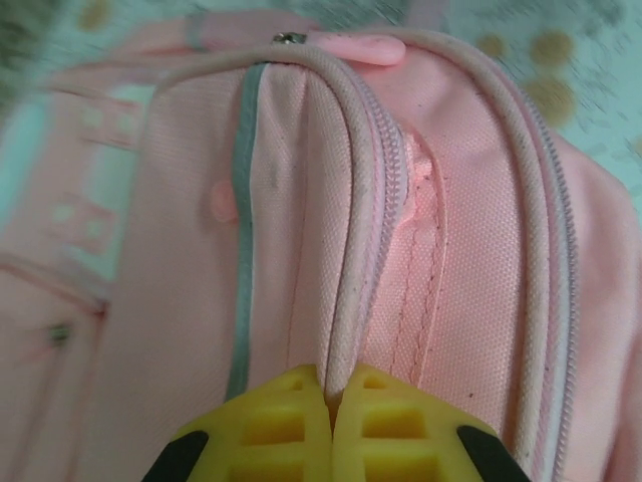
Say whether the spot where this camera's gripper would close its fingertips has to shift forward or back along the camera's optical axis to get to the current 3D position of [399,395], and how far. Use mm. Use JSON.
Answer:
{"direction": "back", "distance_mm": 20}

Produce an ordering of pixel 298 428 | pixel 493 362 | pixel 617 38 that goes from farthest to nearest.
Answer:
pixel 617 38
pixel 493 362
pixel 298 428

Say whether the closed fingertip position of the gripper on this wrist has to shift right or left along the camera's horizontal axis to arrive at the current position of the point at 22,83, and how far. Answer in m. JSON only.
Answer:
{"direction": "left", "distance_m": 0.299}

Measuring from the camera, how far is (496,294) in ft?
0.312

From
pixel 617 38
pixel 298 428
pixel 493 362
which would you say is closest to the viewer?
pixel 298 428

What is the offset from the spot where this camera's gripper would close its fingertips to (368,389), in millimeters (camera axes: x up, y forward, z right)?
(5, -16, 7)

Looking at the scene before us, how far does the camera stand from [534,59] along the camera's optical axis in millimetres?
262

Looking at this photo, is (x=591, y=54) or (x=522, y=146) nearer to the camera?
(x=522, y=146)

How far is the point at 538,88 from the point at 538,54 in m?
0.026

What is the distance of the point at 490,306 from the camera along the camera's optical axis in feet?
0.311

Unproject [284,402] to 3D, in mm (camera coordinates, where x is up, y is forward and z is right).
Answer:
(-30, 73, -7)

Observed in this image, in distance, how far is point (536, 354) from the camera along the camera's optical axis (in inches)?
3.47

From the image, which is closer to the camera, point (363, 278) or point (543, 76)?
point (363, 278)

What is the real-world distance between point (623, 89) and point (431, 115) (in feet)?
0.704

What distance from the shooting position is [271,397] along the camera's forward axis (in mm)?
75

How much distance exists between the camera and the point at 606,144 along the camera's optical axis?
0.241 meters

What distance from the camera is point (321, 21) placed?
0.310 metres

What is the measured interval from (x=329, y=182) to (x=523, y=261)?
51 millimetres

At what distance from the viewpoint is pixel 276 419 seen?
7.1 cm

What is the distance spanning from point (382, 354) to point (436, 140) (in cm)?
6.0

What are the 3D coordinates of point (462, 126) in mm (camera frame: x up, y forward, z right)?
(32, 109, 39)

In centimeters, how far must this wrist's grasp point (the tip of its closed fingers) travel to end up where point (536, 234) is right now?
6.2

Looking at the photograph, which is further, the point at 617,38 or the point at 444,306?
the point at 617,38

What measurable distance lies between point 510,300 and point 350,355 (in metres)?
0.042

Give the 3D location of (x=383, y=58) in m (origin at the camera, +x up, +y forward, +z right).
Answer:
(0.058, 0.123, 0.019)

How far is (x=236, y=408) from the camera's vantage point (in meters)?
0.071

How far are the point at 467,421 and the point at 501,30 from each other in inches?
11.48
